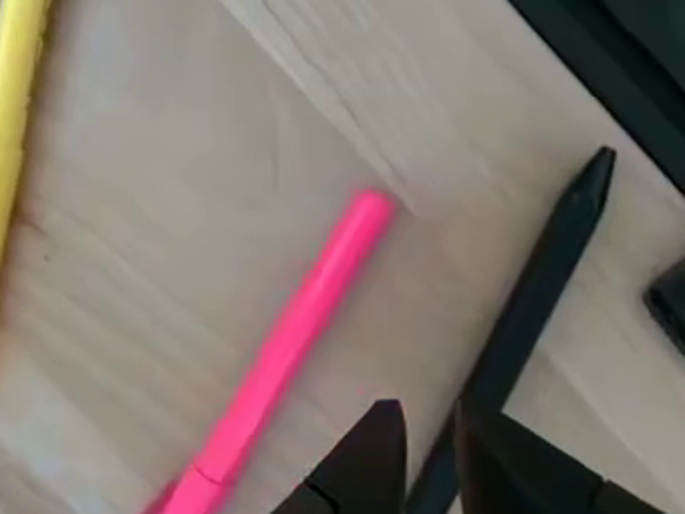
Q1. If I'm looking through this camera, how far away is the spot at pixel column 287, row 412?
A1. approximately 15.8 centimeters

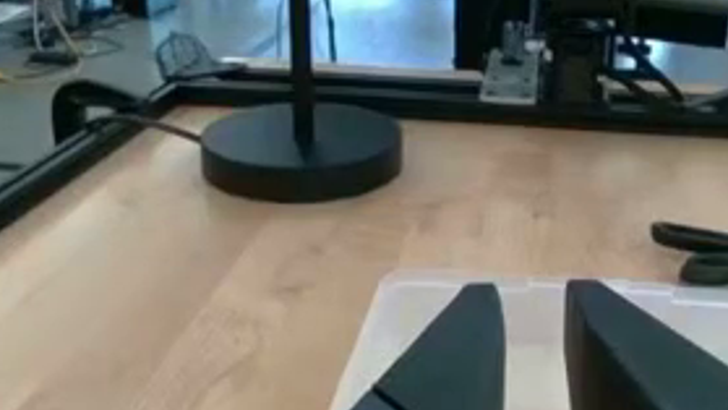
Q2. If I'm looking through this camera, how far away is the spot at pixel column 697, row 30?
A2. approximately 102.3 centimeters

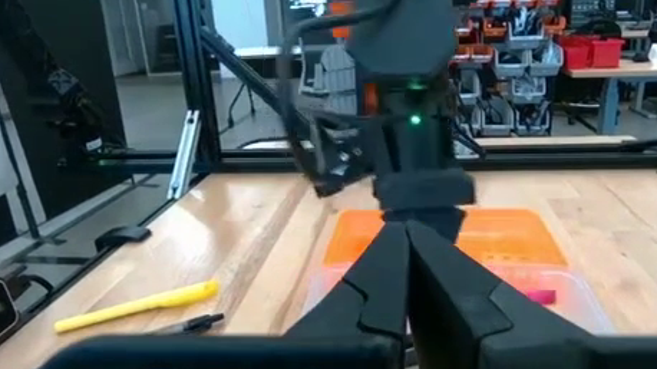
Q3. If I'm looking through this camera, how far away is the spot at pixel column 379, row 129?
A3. approximately 31.4 centimeters

